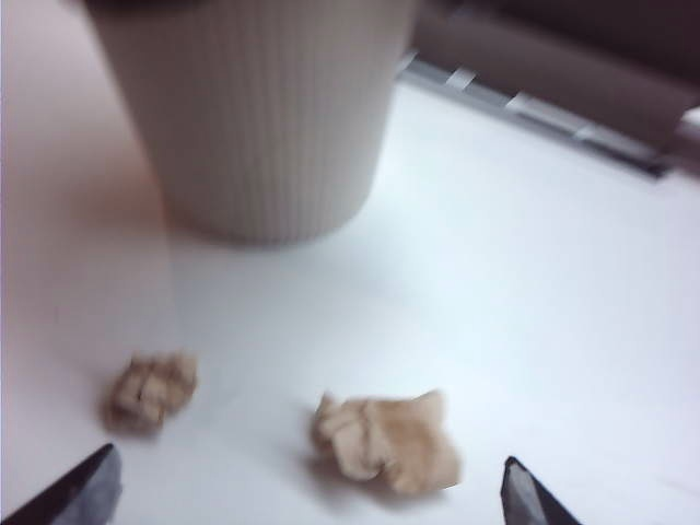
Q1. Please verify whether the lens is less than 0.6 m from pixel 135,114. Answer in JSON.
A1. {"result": true}

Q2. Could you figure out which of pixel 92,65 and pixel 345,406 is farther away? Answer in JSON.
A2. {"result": "pixel 92,65"}

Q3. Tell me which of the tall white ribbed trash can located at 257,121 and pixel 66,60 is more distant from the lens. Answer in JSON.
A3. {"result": "pixel 66,60"}

